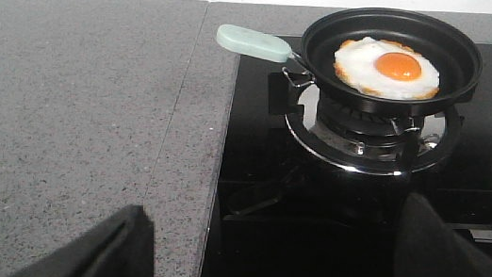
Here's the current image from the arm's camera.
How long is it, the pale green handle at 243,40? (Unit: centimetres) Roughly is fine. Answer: 6
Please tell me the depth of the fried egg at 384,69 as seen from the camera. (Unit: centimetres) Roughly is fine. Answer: 42
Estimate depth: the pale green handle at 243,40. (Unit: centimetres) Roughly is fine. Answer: 38
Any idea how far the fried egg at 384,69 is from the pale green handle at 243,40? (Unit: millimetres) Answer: 132
